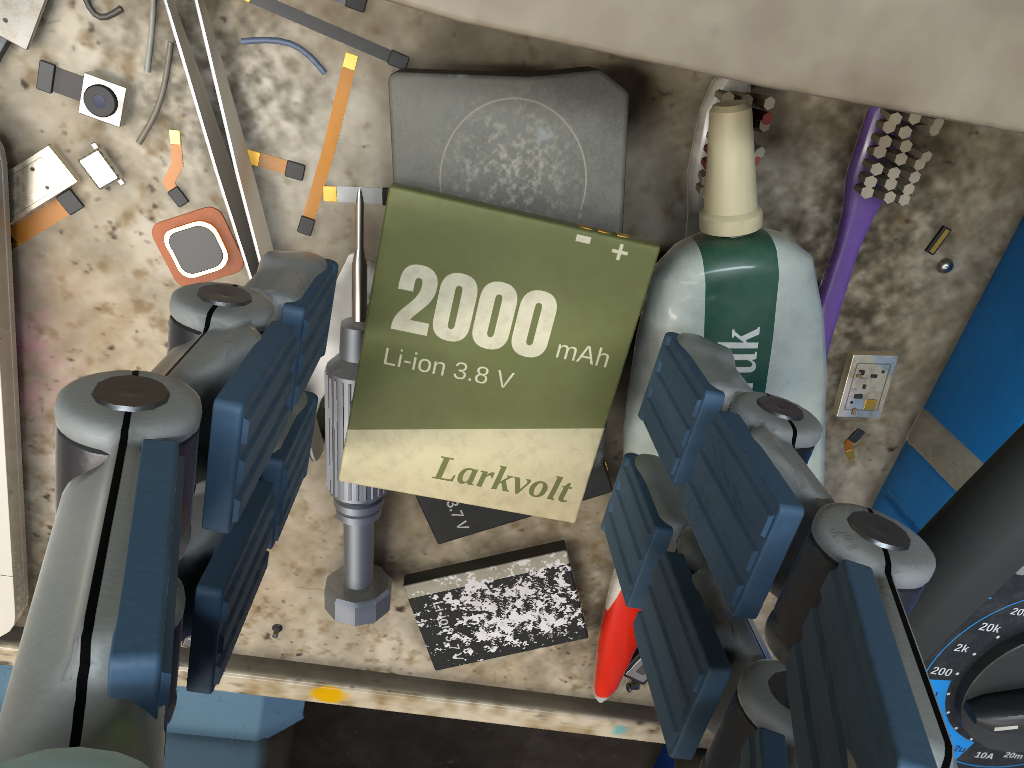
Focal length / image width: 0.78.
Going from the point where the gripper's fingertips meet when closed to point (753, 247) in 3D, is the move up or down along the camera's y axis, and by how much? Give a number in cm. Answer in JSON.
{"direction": "up", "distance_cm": 4.0}

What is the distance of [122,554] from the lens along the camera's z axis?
0.07 m

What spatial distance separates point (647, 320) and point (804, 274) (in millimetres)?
34

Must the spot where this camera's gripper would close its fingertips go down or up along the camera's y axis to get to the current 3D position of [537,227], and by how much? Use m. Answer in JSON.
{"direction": "up", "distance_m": 0.043}

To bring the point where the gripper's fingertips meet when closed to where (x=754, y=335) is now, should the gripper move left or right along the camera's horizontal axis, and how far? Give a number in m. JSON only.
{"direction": "right", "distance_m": 0.058}

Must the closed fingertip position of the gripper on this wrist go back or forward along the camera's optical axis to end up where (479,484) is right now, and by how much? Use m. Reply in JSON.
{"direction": "forward", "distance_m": 0.037}

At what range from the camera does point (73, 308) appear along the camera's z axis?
0.19m

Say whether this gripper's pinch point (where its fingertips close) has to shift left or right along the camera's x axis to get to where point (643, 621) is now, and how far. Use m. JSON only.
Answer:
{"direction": "right", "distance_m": 0.029}

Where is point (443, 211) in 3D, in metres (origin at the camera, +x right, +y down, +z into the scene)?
(-0.014, -0.034, 0.160)

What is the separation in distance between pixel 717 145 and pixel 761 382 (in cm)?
5.6

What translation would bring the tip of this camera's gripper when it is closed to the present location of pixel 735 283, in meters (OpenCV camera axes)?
(0.052, -0.032, 0.018)

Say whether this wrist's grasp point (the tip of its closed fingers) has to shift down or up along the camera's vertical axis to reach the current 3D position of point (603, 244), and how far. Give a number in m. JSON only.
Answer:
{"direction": "up", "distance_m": 0.040}

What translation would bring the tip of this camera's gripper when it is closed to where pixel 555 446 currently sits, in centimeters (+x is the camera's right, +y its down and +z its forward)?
(1.5, 0.2, 3.4)

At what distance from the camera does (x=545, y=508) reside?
0.19 metres

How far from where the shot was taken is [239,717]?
0.95 m

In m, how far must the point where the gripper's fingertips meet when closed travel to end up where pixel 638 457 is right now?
0.04

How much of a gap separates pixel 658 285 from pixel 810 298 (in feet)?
0.11

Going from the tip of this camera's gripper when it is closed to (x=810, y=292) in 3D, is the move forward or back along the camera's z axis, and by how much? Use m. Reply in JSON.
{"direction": "forward", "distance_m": 0.025}

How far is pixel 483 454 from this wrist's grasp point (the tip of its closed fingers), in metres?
0.03

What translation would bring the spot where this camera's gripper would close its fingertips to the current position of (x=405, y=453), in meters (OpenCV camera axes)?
(-0.018, 0.004, 0.033)
